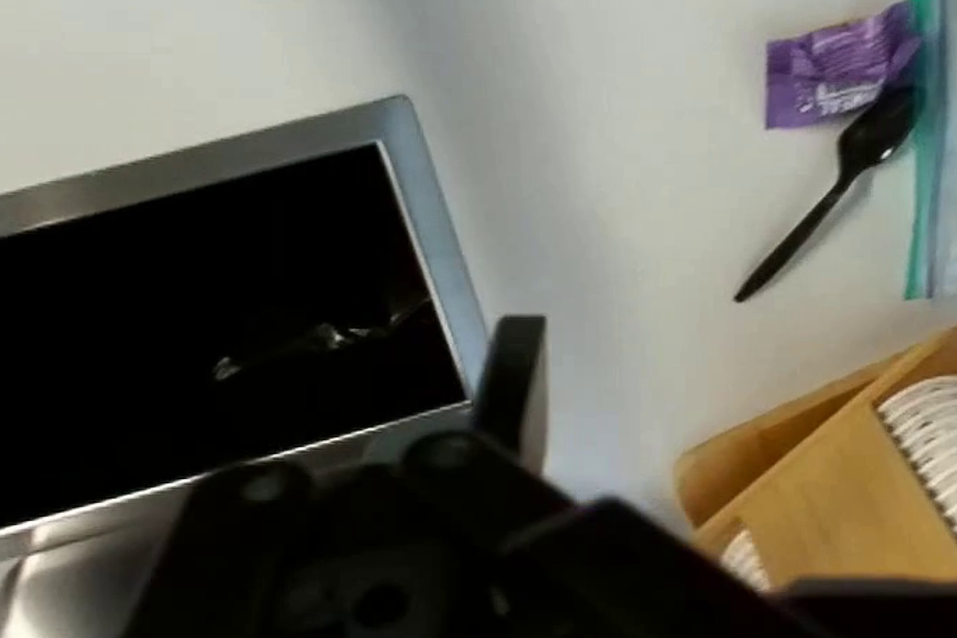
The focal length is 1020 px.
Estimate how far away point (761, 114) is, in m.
0.467
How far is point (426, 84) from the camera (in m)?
0.426
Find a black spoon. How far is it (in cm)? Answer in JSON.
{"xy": [875, 134], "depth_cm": 46.9}
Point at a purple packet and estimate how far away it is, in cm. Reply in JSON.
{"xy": [832, 64], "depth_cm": 44.4}
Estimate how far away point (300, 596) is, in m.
0.099
